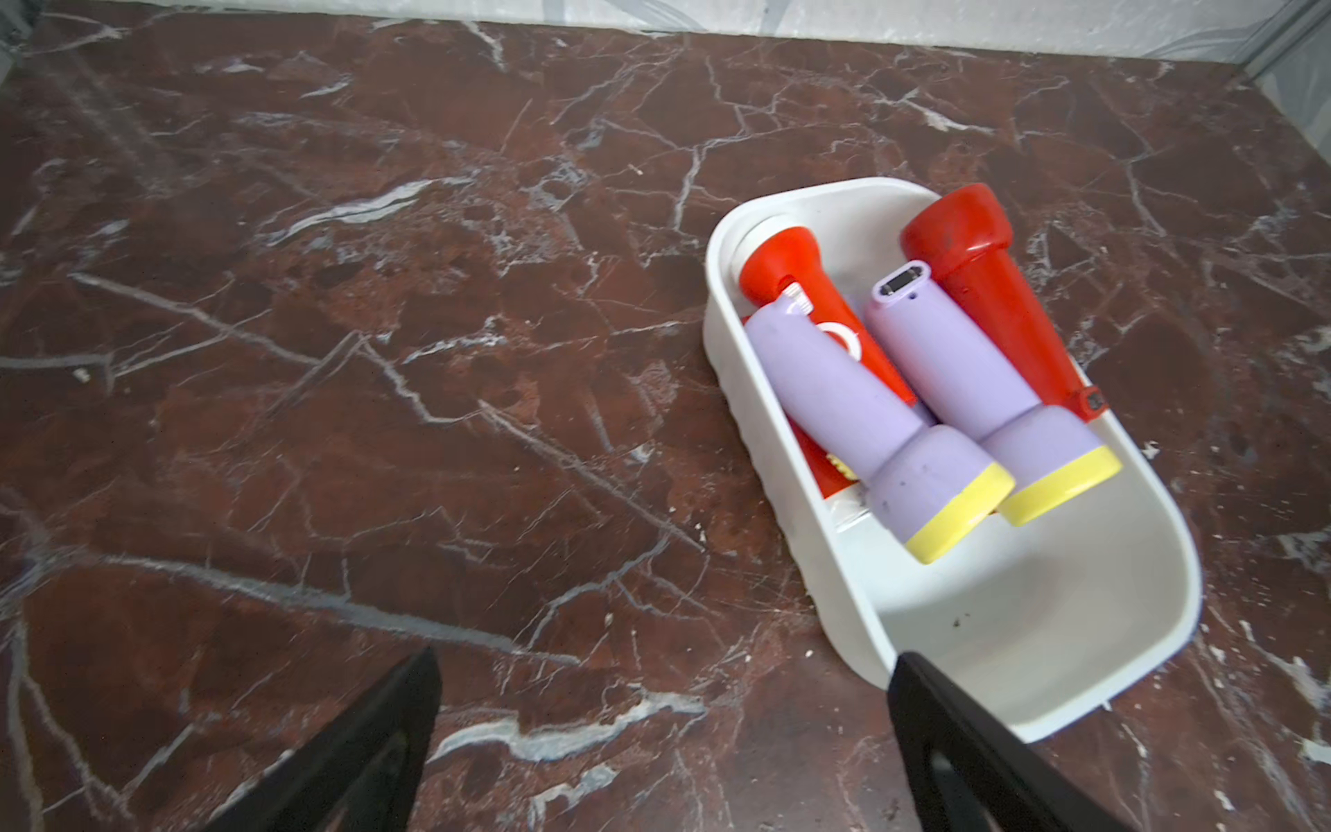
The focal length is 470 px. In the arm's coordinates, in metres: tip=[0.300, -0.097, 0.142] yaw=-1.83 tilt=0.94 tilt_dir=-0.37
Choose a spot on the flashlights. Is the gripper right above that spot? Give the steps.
Flashlights: pixel (965, 376)
Where the gripper would land: (620, 668)
Error right in the image ~ 0.147 m
Error up in the image ~ 0.110 m
Image right, in the arm's axes = (cos(yaw), sin(yaw)) = (cos(-1.83), sin(-1.83)) = (-0.256, -0.967)
Image up, in the arm's axes = (-sin(yaw), cos(yaw)) = (0.967, -0.256)
Move = error right * image right + error up * image up = 0.147 * (-0.256, -0.967) + 0.110 * (0.967, -0.256) = (0.069, -0.170) m
Target = tip + move = (0.300, -0.097) + (0.069, -0.170) = (0.369, -0.267) m
Distance to move = sqrt(0.069**2 + (-0.170)**2) = 0.183 m
Lined up (within 0.02 m)? 0.183 >= 0.02, so no
